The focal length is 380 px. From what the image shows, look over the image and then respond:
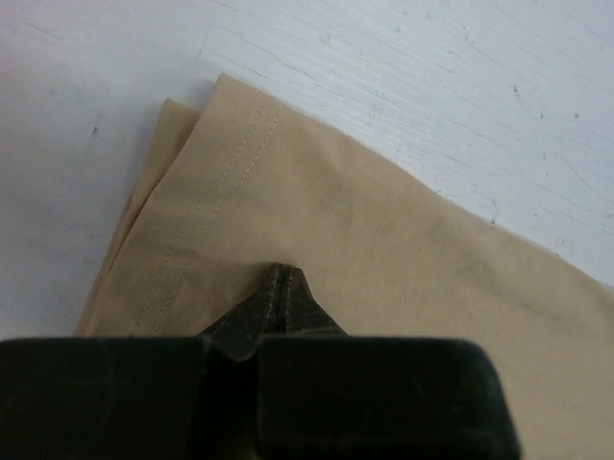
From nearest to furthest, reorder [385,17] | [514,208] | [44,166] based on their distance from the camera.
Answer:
[44,166]
[385,17]
[514,208]

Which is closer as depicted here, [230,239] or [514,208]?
[230,239]

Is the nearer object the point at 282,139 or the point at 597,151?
the point at 282,139

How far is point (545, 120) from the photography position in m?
0.176

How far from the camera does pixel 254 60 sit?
143 mm

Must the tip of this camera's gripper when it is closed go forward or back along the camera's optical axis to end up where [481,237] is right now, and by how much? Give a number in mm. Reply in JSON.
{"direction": "forward", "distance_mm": 22}

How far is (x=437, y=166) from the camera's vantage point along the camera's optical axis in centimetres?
16.5

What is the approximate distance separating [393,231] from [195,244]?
82 millimetres

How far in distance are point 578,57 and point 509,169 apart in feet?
0.209

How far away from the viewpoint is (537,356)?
0.187 m

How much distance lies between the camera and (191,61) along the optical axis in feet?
0.450

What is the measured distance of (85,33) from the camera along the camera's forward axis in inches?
5.06

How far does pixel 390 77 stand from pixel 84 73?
116 millimetres

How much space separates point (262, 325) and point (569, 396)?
7.57 inches

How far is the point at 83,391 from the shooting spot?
0.032 m

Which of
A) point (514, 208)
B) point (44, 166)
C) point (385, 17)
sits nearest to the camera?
point (44, 166)

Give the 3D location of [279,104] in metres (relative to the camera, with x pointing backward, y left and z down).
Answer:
(-0.144, 0.008, -0.049)

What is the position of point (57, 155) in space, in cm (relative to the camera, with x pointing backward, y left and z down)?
(-13.0, 8.5, -2.7)

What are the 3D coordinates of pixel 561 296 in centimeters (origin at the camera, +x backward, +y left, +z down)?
(-18.5, -13.0, 3.1)

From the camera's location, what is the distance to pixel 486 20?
16.4 cm

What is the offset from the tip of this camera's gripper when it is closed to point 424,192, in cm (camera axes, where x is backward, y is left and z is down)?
(-1.4, -6.0, -3.5)

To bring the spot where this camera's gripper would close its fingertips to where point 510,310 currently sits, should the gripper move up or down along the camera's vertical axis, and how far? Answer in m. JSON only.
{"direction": "down", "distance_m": 0.021}

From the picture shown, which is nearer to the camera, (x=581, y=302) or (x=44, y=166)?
(x=44, y=166)

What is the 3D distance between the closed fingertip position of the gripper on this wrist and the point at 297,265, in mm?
7

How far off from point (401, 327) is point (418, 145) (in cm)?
8.1

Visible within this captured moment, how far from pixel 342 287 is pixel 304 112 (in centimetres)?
7.3

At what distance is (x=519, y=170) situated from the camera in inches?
6.90
